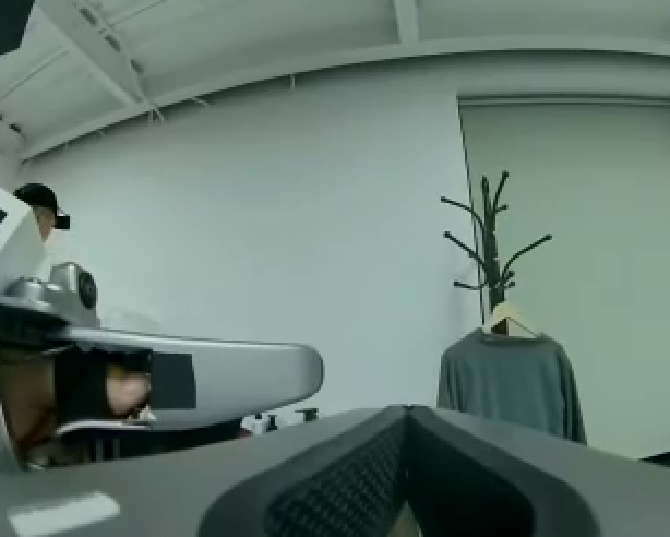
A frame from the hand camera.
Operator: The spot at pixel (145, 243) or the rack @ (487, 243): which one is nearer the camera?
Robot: the rack @ (487, 243)
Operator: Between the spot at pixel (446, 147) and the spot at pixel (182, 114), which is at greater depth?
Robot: the spot at pixel (182, 114)
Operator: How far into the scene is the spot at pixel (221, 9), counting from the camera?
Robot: 1.64 meters
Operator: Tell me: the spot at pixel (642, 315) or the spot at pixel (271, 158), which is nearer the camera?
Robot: the spot at pixel (642, 315)
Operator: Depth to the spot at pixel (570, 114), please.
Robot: 1.54 meters
